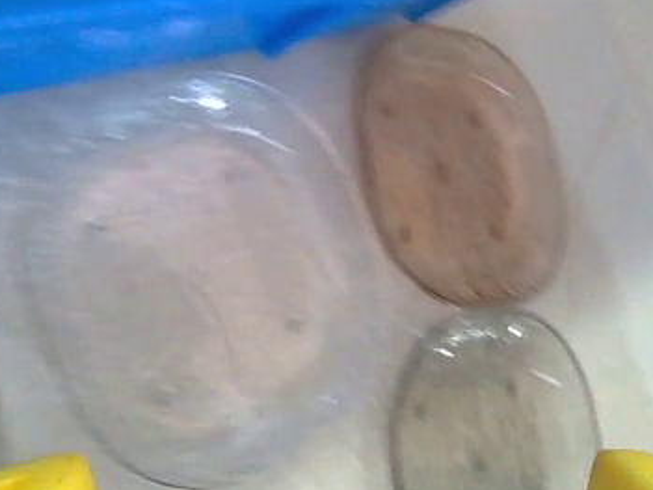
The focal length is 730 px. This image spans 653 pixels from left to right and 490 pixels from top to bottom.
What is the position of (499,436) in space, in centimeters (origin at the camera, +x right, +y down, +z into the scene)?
(8.6, 9.5, 36.6)

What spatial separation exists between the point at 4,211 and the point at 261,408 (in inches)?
4.70

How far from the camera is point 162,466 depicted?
10.20 inches

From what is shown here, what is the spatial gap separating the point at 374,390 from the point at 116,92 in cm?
16.5

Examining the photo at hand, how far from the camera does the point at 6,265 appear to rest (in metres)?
0.240

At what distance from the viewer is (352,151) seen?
343 millimetres

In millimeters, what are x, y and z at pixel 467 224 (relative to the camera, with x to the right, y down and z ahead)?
(74, -11, 382)

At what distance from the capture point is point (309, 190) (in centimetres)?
32.3

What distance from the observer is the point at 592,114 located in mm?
480

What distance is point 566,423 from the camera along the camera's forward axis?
0.400 m

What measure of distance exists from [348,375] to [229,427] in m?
0.061

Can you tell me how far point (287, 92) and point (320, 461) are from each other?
15.8 cm

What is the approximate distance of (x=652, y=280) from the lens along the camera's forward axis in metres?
0.485

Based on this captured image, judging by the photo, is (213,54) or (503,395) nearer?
(213,54)

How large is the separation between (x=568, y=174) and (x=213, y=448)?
0.934 ft

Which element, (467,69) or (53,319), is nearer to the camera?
(53,319)

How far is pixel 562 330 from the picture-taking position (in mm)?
415

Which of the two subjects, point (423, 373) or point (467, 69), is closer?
point (423, 373)

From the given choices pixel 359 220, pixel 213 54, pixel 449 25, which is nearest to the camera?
pixel 213 54

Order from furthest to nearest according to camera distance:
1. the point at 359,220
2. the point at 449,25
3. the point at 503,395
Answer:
the point at 449,25, the point at 503,395, the point at 359,220

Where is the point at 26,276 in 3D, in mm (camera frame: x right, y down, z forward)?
(-99, 10, 243)

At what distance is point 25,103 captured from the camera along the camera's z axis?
0.253 metres

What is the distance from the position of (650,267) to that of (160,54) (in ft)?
1.184
